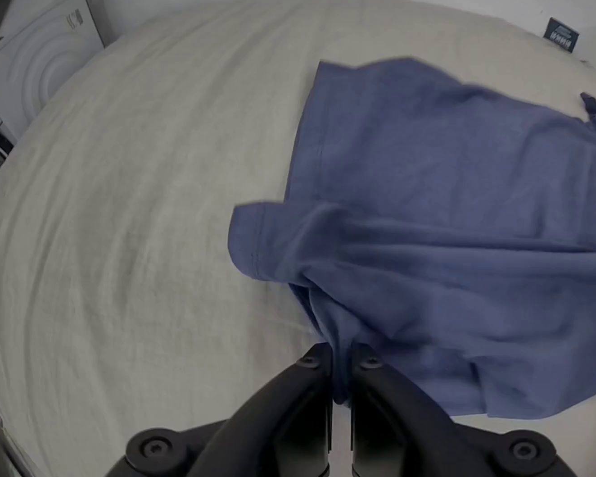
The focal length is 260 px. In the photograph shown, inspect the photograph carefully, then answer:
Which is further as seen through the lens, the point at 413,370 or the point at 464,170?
the point at 464,170

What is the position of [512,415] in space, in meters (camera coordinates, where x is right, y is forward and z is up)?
(0.120, 0.088, -0.108)

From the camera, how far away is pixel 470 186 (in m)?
0.16

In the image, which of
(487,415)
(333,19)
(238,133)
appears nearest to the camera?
(487,415)

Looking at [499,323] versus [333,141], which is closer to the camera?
[499,323]

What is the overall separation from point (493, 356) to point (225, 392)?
0.510 ft

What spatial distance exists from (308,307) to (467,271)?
3.82 inches

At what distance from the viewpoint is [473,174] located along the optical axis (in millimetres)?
162

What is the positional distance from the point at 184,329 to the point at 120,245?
9.4cm

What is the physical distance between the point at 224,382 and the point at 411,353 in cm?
10.6

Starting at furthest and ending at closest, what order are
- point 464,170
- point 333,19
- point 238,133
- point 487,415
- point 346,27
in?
point 333,19 → point 346,27 → point 238,133 → point 464,170 → point 487,415

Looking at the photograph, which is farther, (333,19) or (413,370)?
(333,19)

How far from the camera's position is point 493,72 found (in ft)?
0.79

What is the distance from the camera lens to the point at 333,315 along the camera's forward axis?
121 millimetres

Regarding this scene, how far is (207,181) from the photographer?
0.19 metres

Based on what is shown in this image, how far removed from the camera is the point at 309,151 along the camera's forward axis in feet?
0.62

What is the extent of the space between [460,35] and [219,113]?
46.7cm

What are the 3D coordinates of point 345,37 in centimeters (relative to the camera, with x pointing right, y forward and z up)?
(5.8, 29.6, 29.8)

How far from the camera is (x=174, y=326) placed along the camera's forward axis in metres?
0.15

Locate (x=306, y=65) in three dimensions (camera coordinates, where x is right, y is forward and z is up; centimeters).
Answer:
(0.2, 25.4, 20.1)

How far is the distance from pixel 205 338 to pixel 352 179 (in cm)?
14.2

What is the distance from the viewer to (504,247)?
12.9 cm

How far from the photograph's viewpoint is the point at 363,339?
11.7 cm
